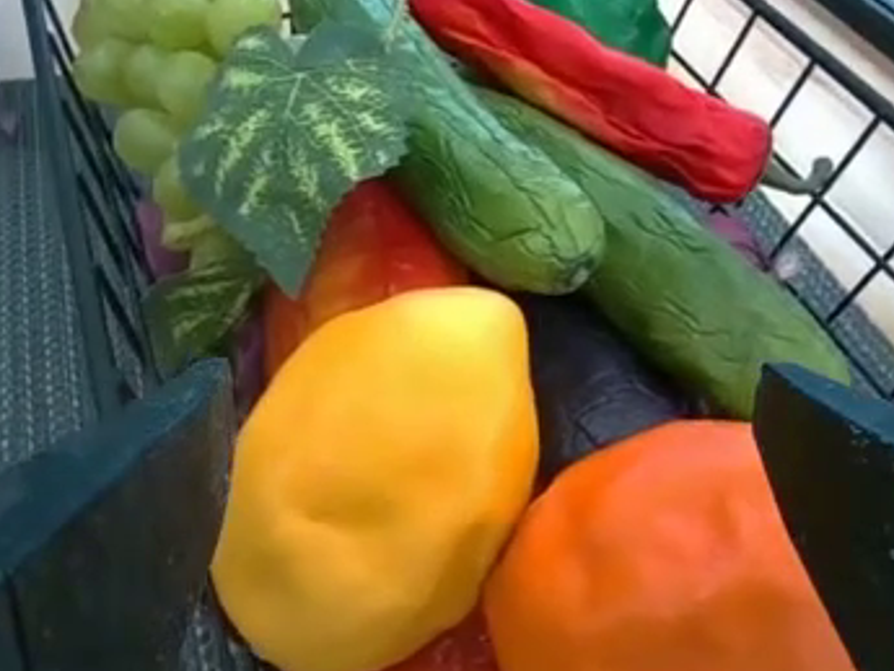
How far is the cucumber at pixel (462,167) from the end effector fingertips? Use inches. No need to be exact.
4 inches
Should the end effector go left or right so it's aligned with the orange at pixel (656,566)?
right
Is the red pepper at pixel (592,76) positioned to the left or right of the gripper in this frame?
right
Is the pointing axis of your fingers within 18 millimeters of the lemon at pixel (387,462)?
no
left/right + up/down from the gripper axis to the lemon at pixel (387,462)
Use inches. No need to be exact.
1 inch to the left, then 1 inch down
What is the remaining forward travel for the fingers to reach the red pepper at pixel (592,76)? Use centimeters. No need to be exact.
16 centimeters
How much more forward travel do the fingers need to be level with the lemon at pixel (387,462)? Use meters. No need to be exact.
0.02 meters
